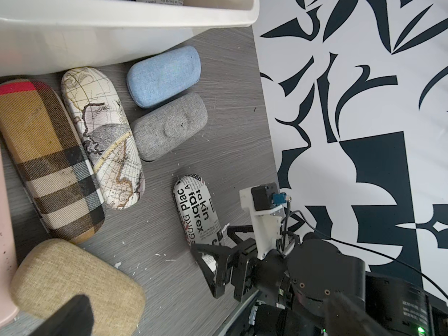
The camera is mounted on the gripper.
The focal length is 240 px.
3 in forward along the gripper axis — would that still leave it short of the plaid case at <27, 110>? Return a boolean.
true

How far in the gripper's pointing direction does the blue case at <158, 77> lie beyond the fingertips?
29.6 cm in the pointing direction.

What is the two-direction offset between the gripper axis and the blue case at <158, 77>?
The alignment correction needed for the blue case at <158, 77> in the gripper's own frame is 6.1 cm to the left and 4.5 cm up.

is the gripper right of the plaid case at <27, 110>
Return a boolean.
true

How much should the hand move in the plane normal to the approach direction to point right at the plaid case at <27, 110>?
Move 15.5 cm to the left and 3.6 cm up.

